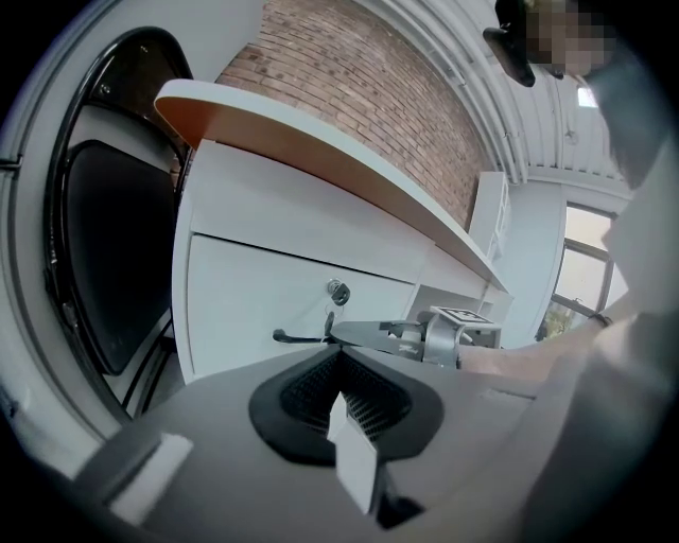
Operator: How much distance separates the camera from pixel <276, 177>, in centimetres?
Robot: 12.6 centimetres
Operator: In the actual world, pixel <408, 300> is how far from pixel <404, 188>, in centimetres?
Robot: 20.0 centimetres
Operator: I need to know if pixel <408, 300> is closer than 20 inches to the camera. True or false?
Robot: true
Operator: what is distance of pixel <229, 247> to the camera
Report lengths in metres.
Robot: 0.129 metres
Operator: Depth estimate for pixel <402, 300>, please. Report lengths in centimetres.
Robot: 25.3 centimetres
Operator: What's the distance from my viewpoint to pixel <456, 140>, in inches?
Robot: 40.7 inches
